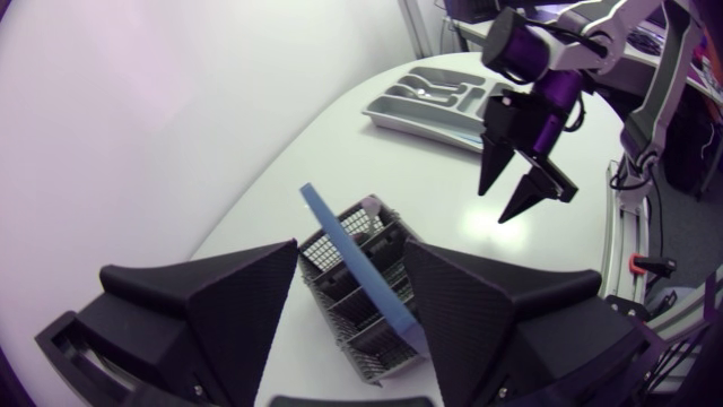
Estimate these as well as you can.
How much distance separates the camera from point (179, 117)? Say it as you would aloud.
fifty-five centimetres
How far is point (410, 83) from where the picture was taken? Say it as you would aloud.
seventy-three centimetres
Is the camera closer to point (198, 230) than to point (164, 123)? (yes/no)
no
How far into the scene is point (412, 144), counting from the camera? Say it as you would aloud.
sixty centimetres
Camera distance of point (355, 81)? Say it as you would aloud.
one hundred centimetres
